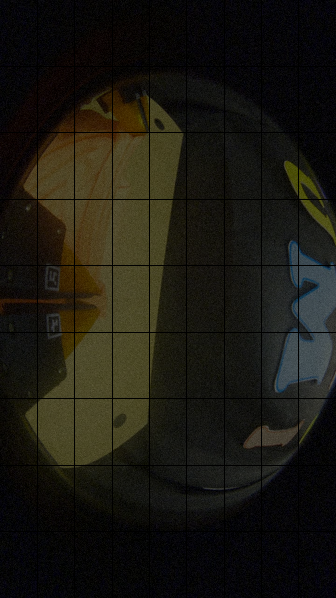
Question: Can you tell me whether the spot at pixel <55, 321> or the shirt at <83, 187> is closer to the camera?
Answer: spot at pixel <55, 321>

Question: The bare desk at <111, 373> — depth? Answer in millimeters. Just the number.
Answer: 253

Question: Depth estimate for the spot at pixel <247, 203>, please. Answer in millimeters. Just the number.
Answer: 244

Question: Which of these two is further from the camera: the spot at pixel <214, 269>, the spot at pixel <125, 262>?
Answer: spot at pixel <214, 269>

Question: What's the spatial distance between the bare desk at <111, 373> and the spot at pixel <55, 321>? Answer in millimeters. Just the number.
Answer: 238

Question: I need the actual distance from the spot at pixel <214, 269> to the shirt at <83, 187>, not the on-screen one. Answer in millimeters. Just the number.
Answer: 317

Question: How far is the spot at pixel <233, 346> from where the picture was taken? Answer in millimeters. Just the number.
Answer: 279

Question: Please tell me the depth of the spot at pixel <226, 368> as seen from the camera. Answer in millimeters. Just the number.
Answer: 283

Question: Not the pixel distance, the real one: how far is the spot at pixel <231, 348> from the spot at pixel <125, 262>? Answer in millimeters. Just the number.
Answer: 299

